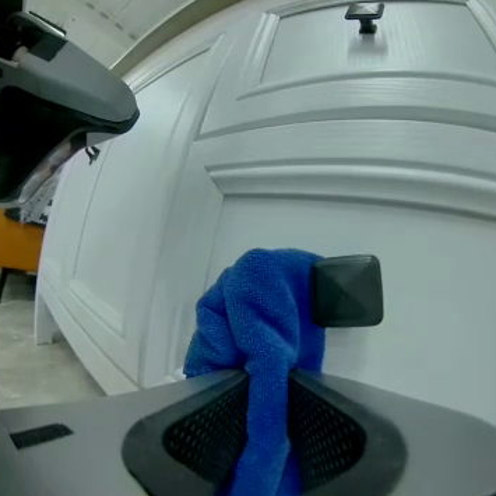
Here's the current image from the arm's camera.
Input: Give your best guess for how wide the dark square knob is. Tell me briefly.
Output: The dark square knob: about 3.0 cm.
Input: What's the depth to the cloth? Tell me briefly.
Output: Depth: 9.8 cm.
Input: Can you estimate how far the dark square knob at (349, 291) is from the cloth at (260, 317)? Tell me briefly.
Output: Roughly 4.3 cm in a straight line.
